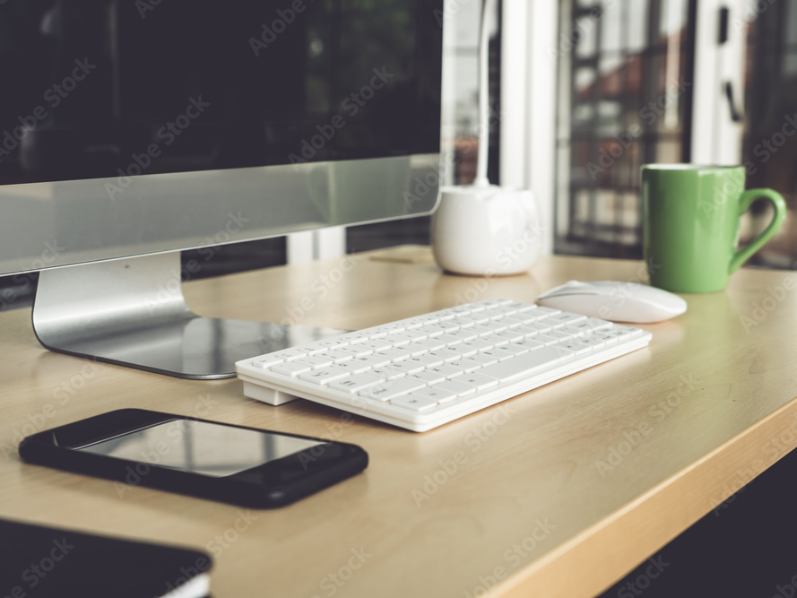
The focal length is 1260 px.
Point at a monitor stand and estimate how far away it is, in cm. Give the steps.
Position in the image: (147, 319)
Edge pixels: (37, 298), (341, 333)
Size in the image = sqrt((341 - 37)^2 + (333 - 298)^2) = 306 px
Real size: about 18.6 cm
Distance = focal length * real size / size in the image = 1260 * 18.6 / 306 = 76.6 cm
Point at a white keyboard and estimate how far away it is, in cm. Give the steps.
Position in the image: (437, 360)
Edge pixels: (244, 385), (649, 335)
Size in the image = sqrt((649 - 244)^2 + (385 - 335)^2) = 408 px
Real size: about 21.7 cm
Distance = focal length * real size / size in the image = 1260 * 21.7 / 408 = 67.0 cm
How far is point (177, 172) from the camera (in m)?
0.728
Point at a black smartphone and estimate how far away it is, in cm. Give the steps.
Position in the image: (196, 457)
Edge pixels: (24, 441), (363, 468)
Size in the image = sqrt((363 - 24)^2 + (468 - 441)^2) = 340 px
Real size: about 15.3 cm
Distance = focal length * real size / size in the image = 1260 * 15.3 / 340 = 56.7 cm
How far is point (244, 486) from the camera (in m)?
0.539
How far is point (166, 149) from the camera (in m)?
0.722
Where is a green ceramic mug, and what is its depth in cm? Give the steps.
Position in the image: (697, 223)
Edge pixels: (667, 290), (726, 166)
Size in the image = sqrt((726 - 667)^2 + (290 - 166)^2) = 137 px
Real size: about 10.2 cm
Distance = focal length * real size / size in the image = 1260 * 10.2 / 137 = 93.8 cm
